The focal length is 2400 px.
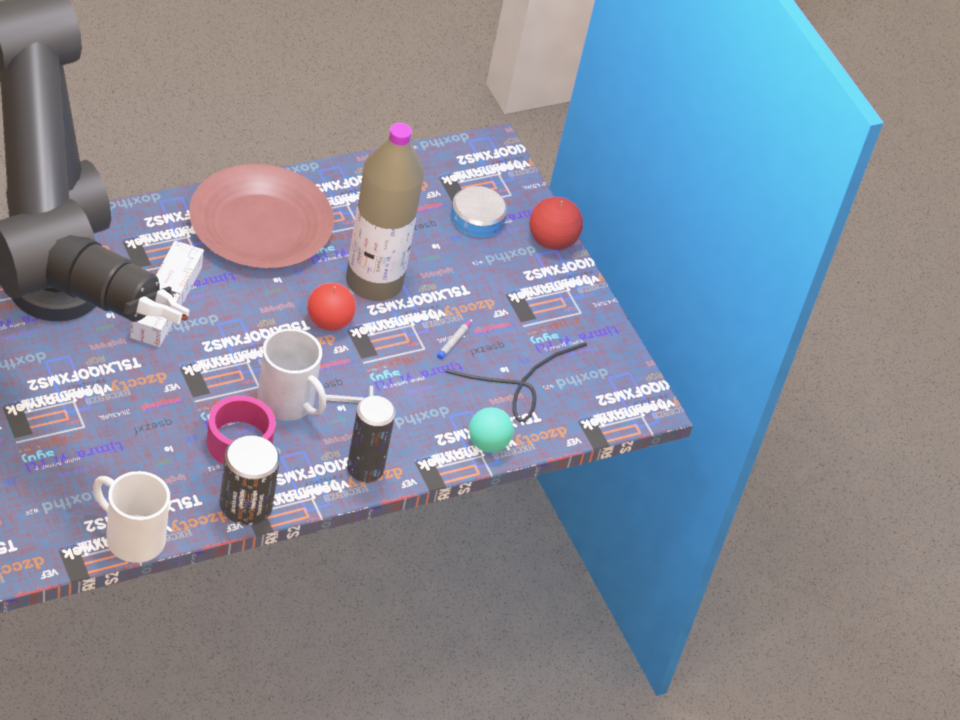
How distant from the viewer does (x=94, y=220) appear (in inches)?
132.68

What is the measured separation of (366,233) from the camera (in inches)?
137.82

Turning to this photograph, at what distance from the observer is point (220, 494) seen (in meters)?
3.282

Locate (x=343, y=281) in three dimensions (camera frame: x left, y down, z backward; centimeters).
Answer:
(20.6, -11.8, -361.2)

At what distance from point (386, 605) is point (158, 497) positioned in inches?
40.20

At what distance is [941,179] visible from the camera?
512.7 centimetres

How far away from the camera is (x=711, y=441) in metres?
3.740

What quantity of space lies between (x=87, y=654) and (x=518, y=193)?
3.493ft

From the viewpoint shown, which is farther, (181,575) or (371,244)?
(181,575)

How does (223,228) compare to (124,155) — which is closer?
(223,228)

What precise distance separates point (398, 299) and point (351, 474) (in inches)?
14.02

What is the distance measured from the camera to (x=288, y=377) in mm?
3347

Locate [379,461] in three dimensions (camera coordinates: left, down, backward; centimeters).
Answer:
(14.0, 14.1, -333.1)

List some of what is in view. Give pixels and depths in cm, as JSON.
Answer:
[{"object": "hex key", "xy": [349, 399], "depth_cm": 345.0}, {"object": "can", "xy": [478, 211], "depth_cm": 370.5}]

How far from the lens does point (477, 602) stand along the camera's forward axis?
4.206m

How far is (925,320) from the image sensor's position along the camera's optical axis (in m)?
4.838

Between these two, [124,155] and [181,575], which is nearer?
[181,575]

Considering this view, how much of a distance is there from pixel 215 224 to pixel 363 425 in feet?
1.736
